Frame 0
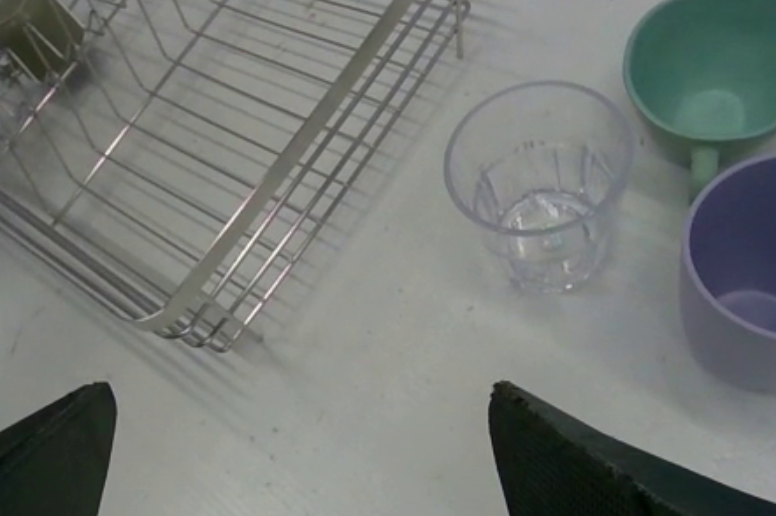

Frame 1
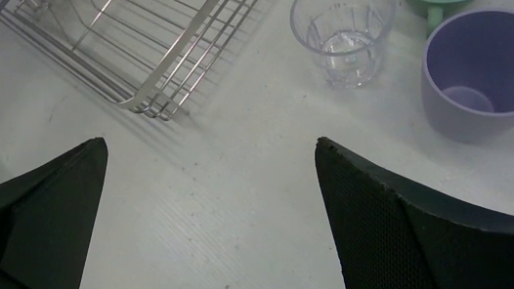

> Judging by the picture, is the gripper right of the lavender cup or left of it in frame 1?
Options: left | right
left
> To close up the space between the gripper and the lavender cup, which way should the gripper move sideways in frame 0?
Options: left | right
right
